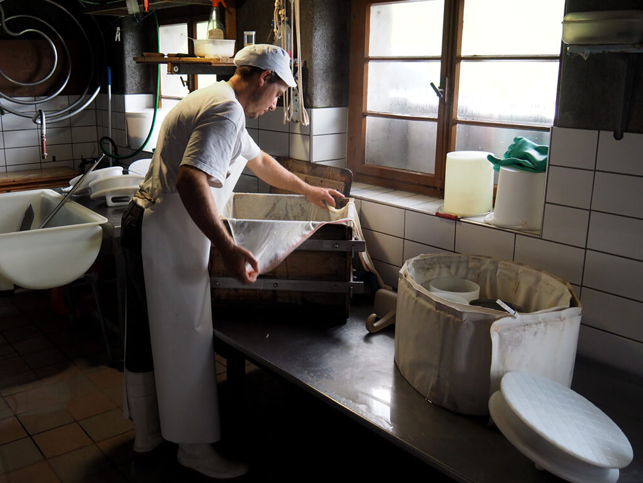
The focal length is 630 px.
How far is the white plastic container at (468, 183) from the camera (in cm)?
236.9
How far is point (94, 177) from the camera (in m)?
3.42
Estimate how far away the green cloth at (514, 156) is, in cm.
216.4
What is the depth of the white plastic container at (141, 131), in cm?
398.0
